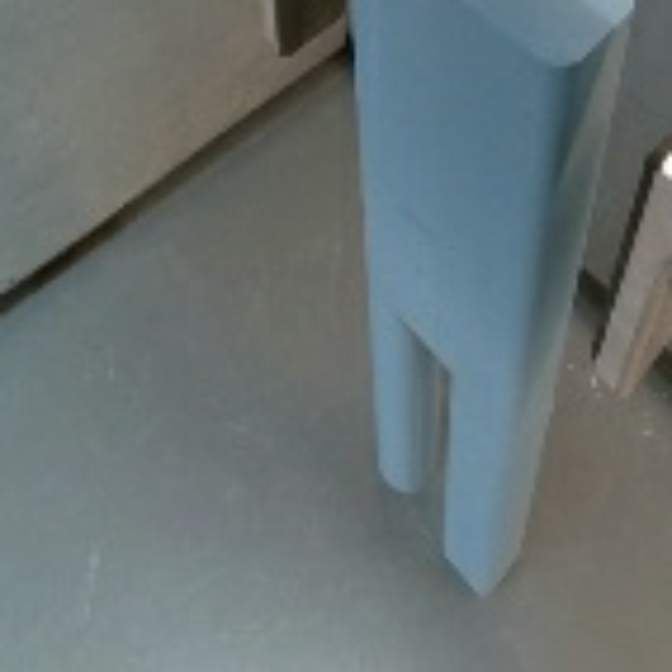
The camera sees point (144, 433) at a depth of 26 cm.
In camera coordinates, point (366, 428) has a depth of 25 cm.
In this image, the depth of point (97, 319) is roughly 28 cm.
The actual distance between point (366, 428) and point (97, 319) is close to 11 cm.
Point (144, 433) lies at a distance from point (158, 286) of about 5 cm.
